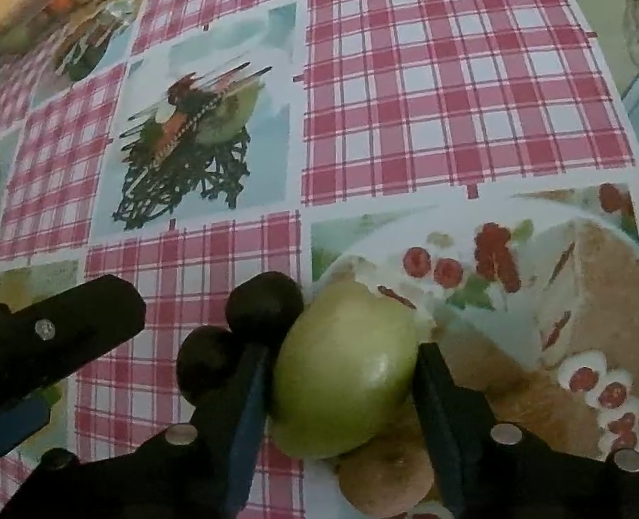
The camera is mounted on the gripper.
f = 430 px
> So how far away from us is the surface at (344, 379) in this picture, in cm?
About 10.0 centimeters.
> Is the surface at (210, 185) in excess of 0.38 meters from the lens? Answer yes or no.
No.
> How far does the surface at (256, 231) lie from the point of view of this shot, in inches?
About 6.3 inches.
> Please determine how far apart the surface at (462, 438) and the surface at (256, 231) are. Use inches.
About 4.3 inches.
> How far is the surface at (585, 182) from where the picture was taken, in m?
About 0.119 meters.
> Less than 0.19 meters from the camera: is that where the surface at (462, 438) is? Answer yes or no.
Yes.
